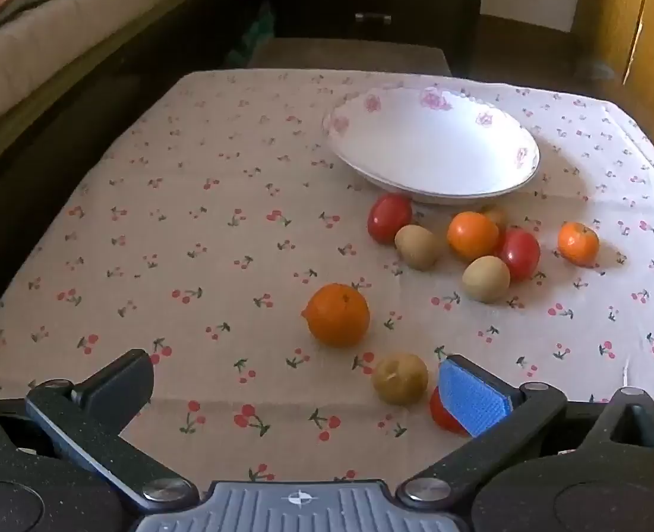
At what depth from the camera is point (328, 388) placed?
22.8 cm

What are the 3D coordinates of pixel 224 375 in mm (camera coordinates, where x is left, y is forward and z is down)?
(54, 229, 59)

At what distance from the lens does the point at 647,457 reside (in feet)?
0.184

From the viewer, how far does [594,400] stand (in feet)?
0.716

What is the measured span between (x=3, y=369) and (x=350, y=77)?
1.521ft

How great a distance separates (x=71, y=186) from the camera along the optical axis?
34.5 cm

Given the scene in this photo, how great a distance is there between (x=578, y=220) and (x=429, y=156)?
0.142 m

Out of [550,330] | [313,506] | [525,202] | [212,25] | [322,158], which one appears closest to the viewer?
[313,506]

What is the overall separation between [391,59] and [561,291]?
1.409 feet

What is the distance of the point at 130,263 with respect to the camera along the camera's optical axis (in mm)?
279

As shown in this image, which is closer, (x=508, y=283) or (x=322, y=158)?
(x=508, y=283)

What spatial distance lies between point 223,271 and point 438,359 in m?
0.144

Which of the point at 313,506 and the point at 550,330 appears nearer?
the point at 313,506

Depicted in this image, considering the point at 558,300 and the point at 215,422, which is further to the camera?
the point at 558,300

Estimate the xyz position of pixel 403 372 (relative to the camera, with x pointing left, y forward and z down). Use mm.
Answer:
(-38, 210, 52)

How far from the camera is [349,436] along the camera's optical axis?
209 millimetres

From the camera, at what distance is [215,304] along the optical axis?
0.261 meters

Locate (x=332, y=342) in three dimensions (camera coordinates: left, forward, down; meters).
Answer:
(-0.003, 0.237, 0.041)

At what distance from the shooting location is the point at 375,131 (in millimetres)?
390

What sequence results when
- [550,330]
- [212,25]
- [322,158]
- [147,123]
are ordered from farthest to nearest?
1. [212,25]
2. [147,123]
3. [322,158]
4. [550,330]

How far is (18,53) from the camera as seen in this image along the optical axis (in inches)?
10.12

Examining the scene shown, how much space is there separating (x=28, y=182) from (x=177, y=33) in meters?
0.377

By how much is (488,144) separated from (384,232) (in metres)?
0.169
